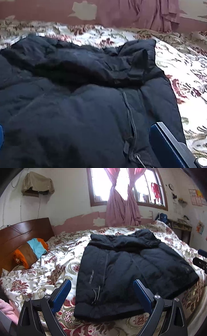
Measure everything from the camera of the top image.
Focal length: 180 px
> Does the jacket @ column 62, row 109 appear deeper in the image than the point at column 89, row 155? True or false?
True.
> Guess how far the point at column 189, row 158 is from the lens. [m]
About 0.078 metres.
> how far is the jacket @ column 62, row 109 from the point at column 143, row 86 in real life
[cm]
About 21.6 centimetres.
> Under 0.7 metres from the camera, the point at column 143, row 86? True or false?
True.
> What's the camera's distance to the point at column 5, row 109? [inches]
About 10.7 inches.
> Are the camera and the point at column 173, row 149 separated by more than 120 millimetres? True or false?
False.
